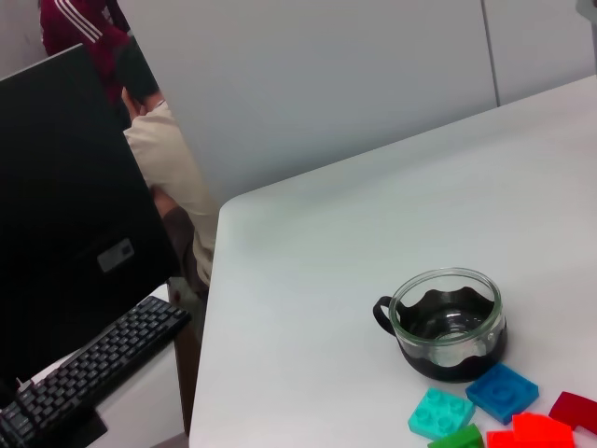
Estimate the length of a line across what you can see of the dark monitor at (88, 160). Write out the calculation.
True size ≈ 38.1 cm
Opposite edges: (88, 55), (88, 341)
Size in pixels = 341 − 55 = 286 px
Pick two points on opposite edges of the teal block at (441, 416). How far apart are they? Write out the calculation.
True size ≈ 3.1 cm
Opposite edges: (417, 407), (464, 425)
Size in pixels = √((464 − 417)² + (425 − 407)²) = 50 px
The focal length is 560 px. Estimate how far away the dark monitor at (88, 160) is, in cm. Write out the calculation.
Depth = focal length × true size ÷ size in pixels = 560 × 38.1 ÷ 286 = 74.6 cm
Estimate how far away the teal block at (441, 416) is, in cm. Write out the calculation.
Depth = focal length × true size ÷ size in pixels = 560 × 3.1 ÷ 50 = 34.7 cm
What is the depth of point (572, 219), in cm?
48.0
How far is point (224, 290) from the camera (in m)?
0.572
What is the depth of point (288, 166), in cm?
75.0
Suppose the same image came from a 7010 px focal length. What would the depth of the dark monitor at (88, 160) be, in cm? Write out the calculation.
Depth = focal length × true size ÷ size in pixels = 7010 × 38.1 ÷ 286 = 933.8 cm
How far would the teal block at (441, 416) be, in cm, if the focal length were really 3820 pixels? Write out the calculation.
Depth = focal length × true size ÷ size in pixels = 3820 × 3.1 ÷ 50 = 236.8 cm
